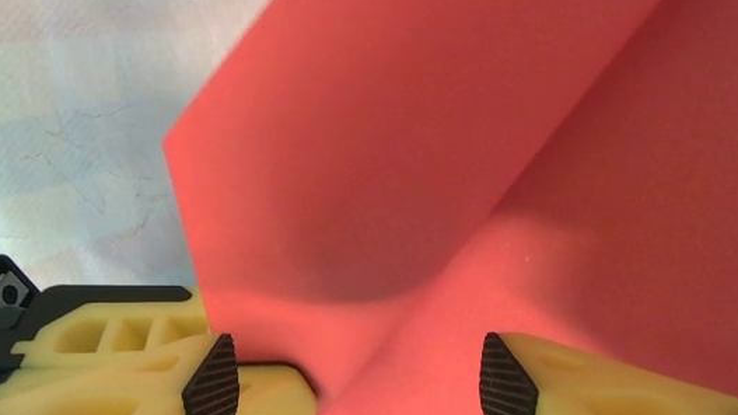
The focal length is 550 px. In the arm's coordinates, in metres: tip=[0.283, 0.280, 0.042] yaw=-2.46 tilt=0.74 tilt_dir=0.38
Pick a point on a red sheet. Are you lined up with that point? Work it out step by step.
Red sheet: at (668, 192)
Going straight down, the gripper lands at: (431, 307)
Gap right in the image ≈ 0.036 m
Gap up in the image ≈ 0.030 m
Image right, in the arm's axes = (cos(yaw), sin(yaw)) = (cos(-2.46), sin(-2.46)) = (-0.777, -0.630)
Image up, in the arm's axes = (-sin(yaw), cos(yaw)) = (0.630, -0.777)
Move = gap right * image right + gap up * image up = 0.036 * (-0.777, -0.630) + 0.030 * (0.630, -0.777) = (-0.009, -0.046) m
New position = tip + move = (0.283, 0.280) + (-0.009, -0.046) = (0.274, 0.234) m
Distance to move = sqrt((-0.009)^2 + (-0.046)^2) = 0.047 m
Lined up (within 0.02 m)? 0.047 >= 0.02, so no
